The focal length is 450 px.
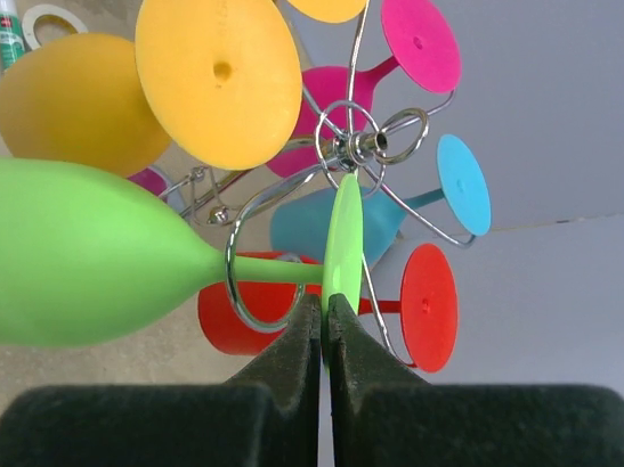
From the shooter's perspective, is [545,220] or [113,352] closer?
[113,352]

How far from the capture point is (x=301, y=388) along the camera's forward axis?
73 millimetres

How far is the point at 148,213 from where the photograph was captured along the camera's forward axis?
0.579 feet

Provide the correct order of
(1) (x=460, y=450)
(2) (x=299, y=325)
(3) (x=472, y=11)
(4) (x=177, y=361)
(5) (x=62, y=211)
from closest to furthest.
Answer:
(1) (x=460, y=450)
(2) (x=299, y=325)
(5) (x=62, y=211)
(4) (x=177, y=361)
(3) (x=472, y=11)

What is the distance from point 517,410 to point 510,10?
0.650 meters

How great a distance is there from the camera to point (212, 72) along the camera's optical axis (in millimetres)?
171

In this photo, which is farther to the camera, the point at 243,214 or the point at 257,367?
the point at 243,214

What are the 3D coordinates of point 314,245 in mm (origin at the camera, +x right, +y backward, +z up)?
(2, -361, -10)

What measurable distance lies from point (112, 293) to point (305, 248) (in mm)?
213

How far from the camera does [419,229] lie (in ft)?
2.775

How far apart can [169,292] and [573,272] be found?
575 millimetres

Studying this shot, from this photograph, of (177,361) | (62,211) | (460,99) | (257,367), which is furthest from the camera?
(460,99)

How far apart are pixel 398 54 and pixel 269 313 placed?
0.187m

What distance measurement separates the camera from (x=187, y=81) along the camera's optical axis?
0.163 metres

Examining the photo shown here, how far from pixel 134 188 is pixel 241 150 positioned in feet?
0.159

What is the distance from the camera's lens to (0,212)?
0.539ft

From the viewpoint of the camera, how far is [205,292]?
337mm

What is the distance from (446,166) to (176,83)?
0.655 feet

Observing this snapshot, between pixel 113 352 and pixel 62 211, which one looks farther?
pixel 113 352

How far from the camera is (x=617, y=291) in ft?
1.703

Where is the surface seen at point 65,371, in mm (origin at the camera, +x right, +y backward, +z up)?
(-234, -423, -132)

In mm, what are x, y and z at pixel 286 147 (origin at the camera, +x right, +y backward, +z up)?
(-18, -330, 62)

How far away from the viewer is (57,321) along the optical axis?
0.548ft
